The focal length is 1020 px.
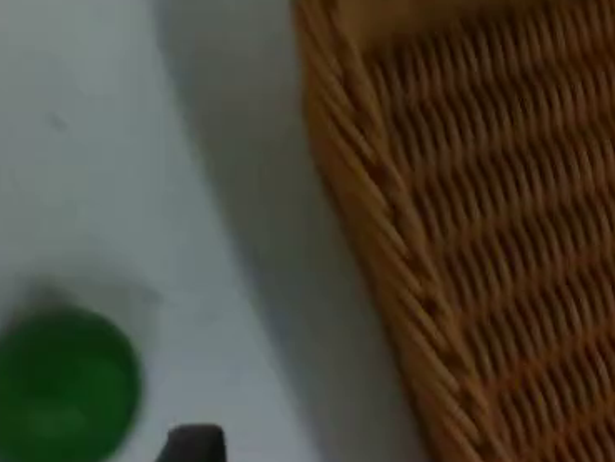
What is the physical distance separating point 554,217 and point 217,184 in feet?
0.397

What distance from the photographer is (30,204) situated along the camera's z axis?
283mm

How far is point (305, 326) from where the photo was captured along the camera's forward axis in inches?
12.39

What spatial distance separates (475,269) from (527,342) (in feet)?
0.099

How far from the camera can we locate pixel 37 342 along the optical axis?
0.246 m

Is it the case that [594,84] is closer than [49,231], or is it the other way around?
[49,231]

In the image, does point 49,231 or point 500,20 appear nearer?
point 49,231

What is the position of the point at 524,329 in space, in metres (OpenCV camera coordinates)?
(0.071, 0.032, 0.343)

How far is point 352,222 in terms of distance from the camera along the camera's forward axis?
0.299 m

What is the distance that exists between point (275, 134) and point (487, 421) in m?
0.110

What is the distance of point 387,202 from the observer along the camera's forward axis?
0.273 meters

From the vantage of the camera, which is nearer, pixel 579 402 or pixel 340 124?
pixel 340 124

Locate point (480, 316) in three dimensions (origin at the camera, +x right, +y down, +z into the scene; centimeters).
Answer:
(5.6, 2.8, 33.6)

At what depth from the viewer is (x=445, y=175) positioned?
13.29 inches

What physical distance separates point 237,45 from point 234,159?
0.037m

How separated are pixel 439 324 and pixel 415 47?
0.361ft

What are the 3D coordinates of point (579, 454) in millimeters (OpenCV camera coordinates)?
(28, 23, 108)

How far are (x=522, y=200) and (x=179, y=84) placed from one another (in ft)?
0.405

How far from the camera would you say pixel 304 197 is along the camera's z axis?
32.1 cm

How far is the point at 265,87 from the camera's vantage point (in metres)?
0.322

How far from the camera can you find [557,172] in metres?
0.358
